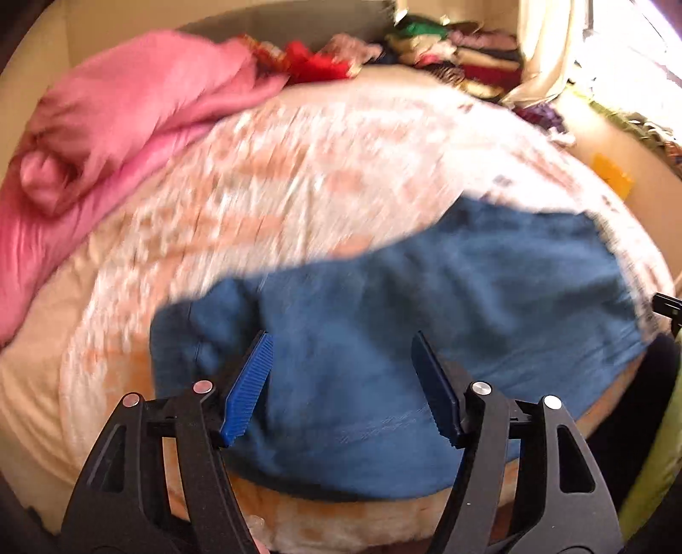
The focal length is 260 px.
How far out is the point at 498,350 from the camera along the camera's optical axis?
0.17 meters

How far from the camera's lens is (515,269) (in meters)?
0.20

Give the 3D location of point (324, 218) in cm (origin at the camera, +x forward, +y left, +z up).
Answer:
(26.3, 1.7, 5.5)

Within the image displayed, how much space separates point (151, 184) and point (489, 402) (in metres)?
0.54

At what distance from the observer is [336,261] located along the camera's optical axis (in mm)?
189

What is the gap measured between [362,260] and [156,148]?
50.1 centimetres

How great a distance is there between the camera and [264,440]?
0.381 feet

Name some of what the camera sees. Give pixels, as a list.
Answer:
- pink quilt (111, 127)

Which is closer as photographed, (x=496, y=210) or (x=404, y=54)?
(x=496, y=210)

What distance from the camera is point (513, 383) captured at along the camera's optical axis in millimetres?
150

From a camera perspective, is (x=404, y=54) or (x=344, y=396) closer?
(x=344, y=396)

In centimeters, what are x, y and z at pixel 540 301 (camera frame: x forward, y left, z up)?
(18.6, -18.1, -2.6)

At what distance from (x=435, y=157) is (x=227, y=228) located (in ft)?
1.01

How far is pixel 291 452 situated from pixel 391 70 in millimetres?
1668

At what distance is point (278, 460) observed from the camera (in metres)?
0.11

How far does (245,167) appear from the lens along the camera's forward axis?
0.33m

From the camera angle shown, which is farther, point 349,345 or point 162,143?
point 162,143

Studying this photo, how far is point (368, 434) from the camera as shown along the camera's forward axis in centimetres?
12.6
